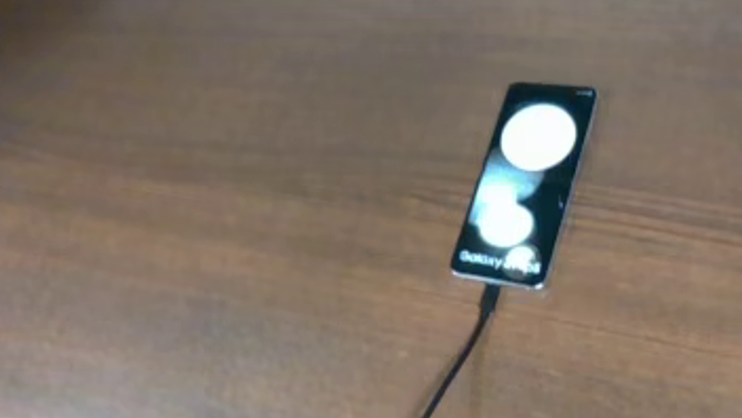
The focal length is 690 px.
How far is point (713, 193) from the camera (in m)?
0.463
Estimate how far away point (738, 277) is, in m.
0.436
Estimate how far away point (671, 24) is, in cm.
52.6
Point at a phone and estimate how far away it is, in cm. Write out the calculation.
Pixel: (523, 191)
Edges: (482, 169), (569, 195)
Span in pixels = sqrt((569 - 482)^2 + (195 - 169)^2) = 91 px
Physical span ≈ 7.0 cm
Distance from the camera = focal length * physical span / span in pixels = 690 * 7.0 / 91 = 53.1 cm
